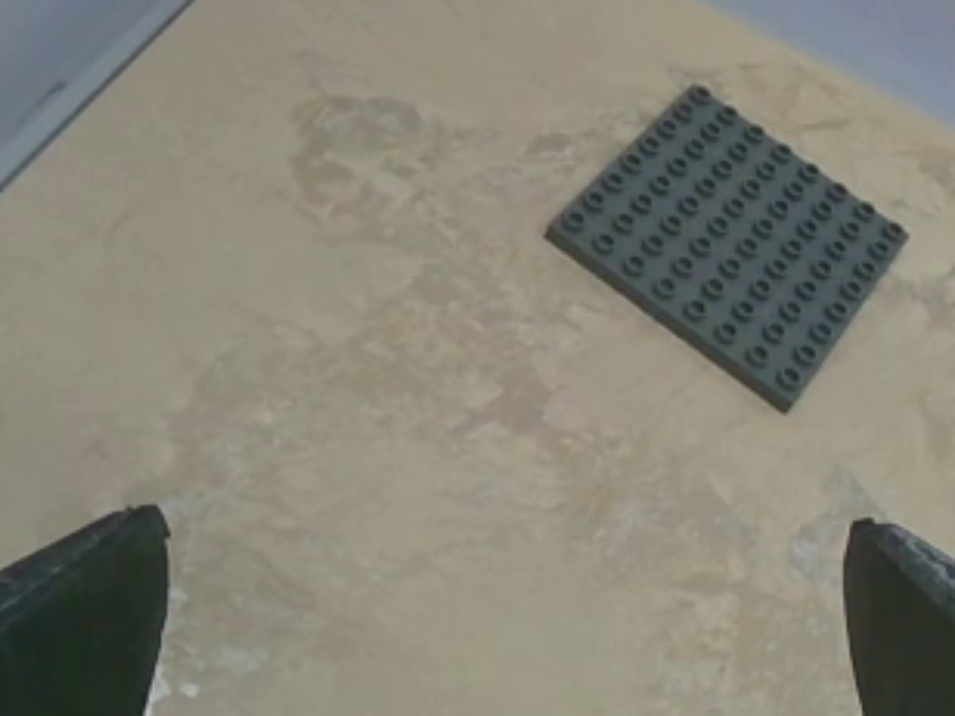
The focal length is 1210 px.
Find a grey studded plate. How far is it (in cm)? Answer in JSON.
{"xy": [727, 237], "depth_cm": 54.0}
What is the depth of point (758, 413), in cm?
50.1
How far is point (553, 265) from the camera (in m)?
0.51
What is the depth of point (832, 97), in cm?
62.6
